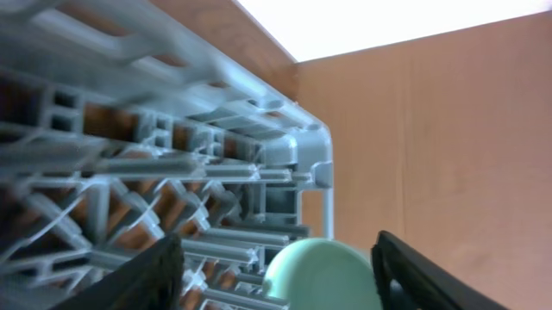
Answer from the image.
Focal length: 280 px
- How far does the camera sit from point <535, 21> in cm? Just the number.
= 37.3
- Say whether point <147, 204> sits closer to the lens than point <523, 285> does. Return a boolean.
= True
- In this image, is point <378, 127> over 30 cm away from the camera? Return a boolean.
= True
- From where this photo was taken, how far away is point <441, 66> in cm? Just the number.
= 41.4
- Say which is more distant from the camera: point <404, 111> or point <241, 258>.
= point <404, 111>
